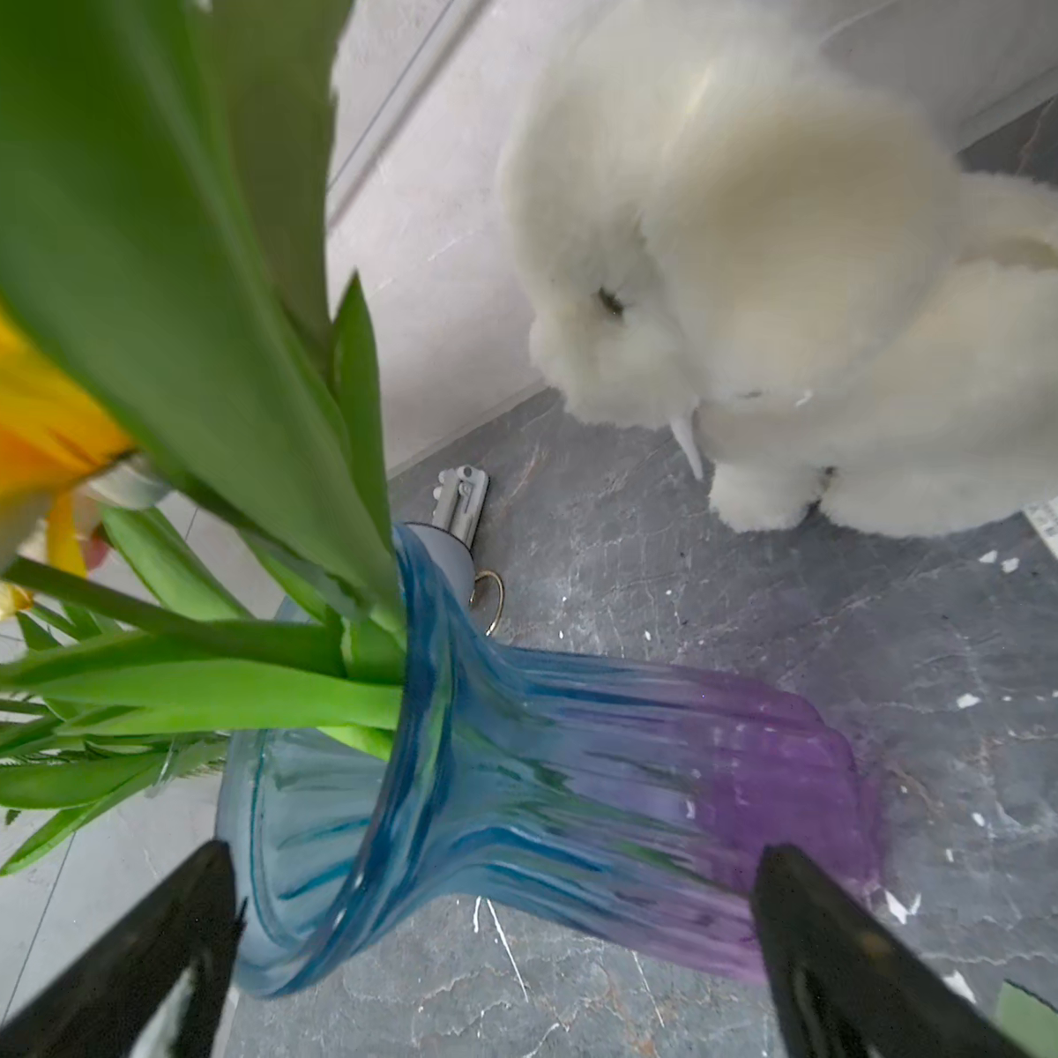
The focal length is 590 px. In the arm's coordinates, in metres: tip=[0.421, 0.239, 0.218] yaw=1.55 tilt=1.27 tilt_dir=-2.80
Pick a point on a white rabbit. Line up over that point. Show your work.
White rabbit: pixel (834, 319)
Spot straight below the gripper: (953, 948)
Gap right in the picture ≈ 0.068 m (measured parallel to the ground, though from here the point appears left of the landing spot)
Gap up in the picture ≈ 0.100 m
Picture right, in the arm's axes = (cos(yaw), sin(yaw)) = (cos(1.55), sin(1.55)) = (0.021, 1.000)
Picture up, in the arm's axes = (-sin(yaw), cos(yaw)) = (-1.000, 0.021)
Move = gap right × picture right + gap up × picture up = 0.068 × (0.021, 1.000) + 0.100 × (-1.000, 0.021) = (-0.099, 0.070) m
Target = tip + move = (0.421, 0.239) + (-0.099, 0.070) = (0.322, 0.309) m
Distance to move = √((-0.099)² + 0.070²) = 0.121 m
Already lined up (within 0.02 m)? 0.121 ≥ 0.02, so no
